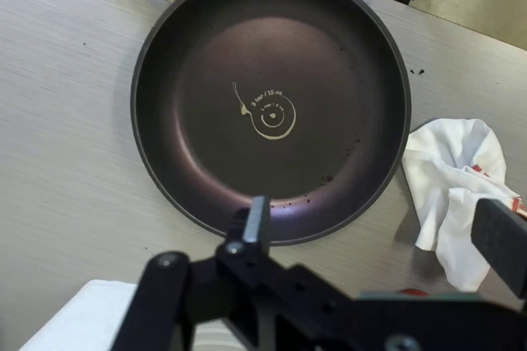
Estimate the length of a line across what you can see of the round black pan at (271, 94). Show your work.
True size ≈ 32.0 cm
Opposite edges: (132, 115), (409, 115)
Size in the image = 409 - 132 = 277 px
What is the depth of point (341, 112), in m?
0.477
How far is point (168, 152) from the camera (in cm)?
48.0
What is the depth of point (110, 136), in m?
0.495
